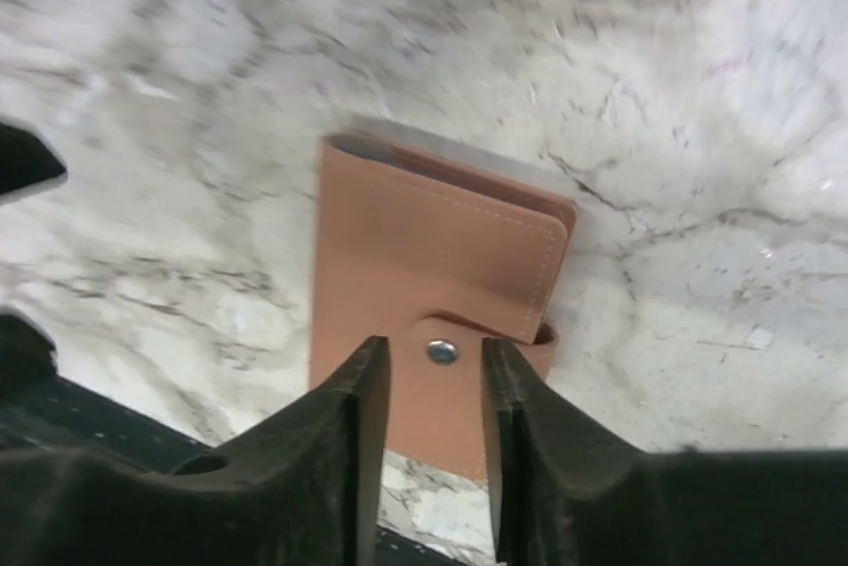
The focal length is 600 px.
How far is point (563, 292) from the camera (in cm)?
18.5
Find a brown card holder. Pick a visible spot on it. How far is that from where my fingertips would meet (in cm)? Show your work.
Where the fingertips would meet: at (437, 349), depth ≈ 14.9 cm
Brown card holder: at (441, 235), depth ≈ 16.9 cm
Forward = object depth − fingertip depth = 16.9 − 14.9 = 2.0 cm
Right of the fingertips ≈ 0.0 cm
Down from the fingertips ≈ -2.9 cm
Straight-line distance = √(forward² + right² + down²) = √(2.0² + 0.0² + (-2.9)²) = 3.5 cm
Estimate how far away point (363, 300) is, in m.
0.190
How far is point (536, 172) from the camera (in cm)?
16.9
